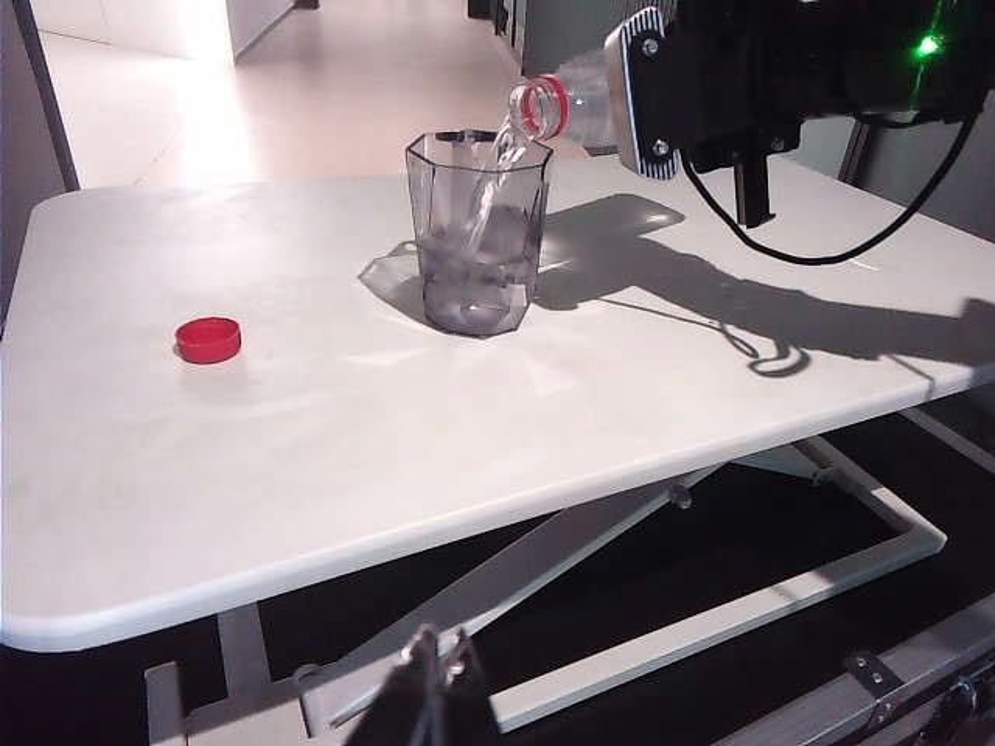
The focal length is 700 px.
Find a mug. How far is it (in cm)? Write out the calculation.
Position in the image: (476, 233)
Edges: (465, 334), (480, 131)
Apparent span = √((480 - 465)² + (334 - 131)²) = 204 px
True span ≈ 12.3 cm
Depth = focal length · true span / apparent span = 700 · 12.3 / 204 = 42.2 cm
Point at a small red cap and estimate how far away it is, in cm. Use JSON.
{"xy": [207, 336], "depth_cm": 39.2}
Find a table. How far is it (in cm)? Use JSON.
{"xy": [310, 453], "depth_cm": 33.0}
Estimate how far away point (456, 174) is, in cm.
37.1
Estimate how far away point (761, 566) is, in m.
0.587
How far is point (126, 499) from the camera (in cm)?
29.8
